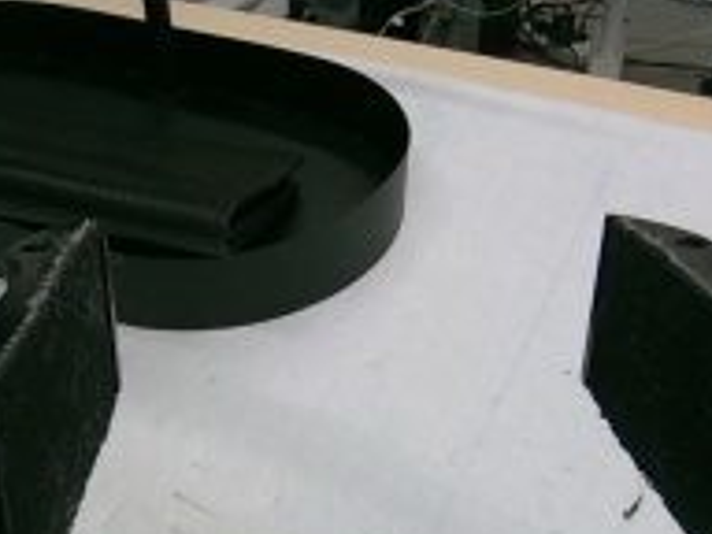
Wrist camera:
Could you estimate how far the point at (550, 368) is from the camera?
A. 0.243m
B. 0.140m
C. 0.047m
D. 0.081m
A. 0.243m
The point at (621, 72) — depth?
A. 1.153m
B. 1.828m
B. 1.828m
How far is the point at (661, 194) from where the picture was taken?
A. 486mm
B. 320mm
B. 320mm
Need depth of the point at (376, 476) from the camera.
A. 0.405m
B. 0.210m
B. 0.210m
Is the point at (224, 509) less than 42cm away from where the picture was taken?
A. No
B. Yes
B. Yes
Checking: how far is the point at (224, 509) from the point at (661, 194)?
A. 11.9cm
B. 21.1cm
B. 21.1cm
